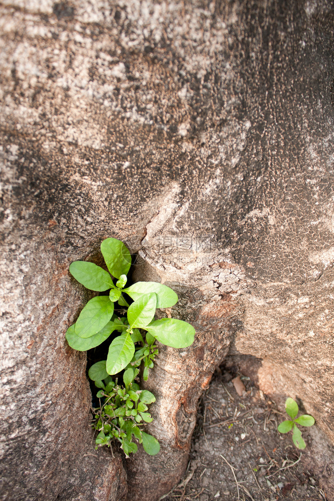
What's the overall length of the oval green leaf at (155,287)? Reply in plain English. About 5.2 cm, I think.
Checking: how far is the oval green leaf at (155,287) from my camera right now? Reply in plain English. Around 33.5 cm.
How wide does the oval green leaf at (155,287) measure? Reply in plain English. Maybe 2.3 cm.
